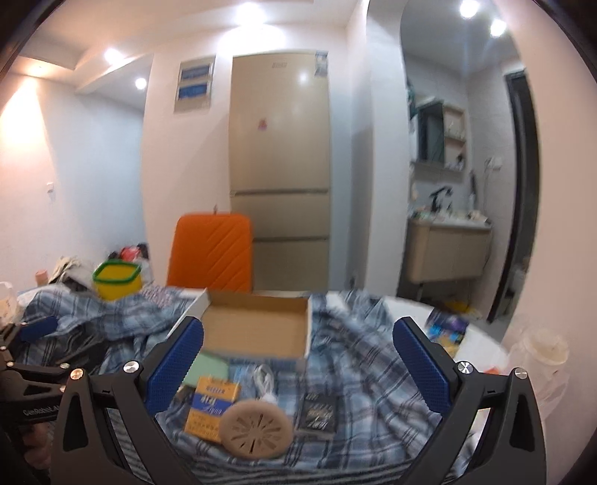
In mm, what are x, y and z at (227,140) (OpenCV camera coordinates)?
(-513, -808, 1463)

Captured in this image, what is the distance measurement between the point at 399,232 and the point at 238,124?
3.550 feet

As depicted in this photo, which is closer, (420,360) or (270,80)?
(420,360)

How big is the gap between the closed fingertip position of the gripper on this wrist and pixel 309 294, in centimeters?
45.1

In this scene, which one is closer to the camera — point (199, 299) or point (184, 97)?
point (199, 299)

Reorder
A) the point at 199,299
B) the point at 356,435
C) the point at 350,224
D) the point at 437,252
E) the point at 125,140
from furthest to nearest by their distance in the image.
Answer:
1. the point at 125,140
2. the point at 350,224
3. the point at 437,252
4. the point at 199,299
5. the point at 356,435

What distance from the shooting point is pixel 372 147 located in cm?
115.6

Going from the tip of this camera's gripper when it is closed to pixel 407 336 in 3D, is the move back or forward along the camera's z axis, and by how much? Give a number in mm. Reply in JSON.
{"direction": "back", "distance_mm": 41}

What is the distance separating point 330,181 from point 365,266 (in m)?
0.573

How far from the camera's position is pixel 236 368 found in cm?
28.9

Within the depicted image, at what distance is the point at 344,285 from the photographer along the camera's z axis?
1833 millimetres

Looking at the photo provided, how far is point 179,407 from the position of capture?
0.755 ft

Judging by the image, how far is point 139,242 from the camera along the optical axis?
2867mm

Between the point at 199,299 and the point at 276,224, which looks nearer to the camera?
the point at 199,299

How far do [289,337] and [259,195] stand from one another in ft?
2.782

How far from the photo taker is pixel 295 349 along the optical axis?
0.375 metres

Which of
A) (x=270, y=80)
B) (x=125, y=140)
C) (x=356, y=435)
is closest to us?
(x=356, y=435)

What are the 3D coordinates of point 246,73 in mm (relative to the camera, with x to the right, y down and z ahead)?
(-273, -932, 909)

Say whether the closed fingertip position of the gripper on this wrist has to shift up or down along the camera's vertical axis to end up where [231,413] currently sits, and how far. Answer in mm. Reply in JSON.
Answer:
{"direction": "down", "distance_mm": 133}

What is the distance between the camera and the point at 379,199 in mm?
1215

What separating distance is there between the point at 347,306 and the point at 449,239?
117.8 centimetres

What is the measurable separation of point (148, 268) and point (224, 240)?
1999mm

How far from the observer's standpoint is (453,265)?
4.422ft

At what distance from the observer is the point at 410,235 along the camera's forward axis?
4.445 feet

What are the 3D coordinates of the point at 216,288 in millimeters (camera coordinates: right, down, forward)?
(-294, 130, 779)

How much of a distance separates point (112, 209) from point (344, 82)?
10.410 feet

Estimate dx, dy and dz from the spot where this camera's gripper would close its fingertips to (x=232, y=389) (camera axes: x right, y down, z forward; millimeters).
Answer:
(-82, 133, 108)
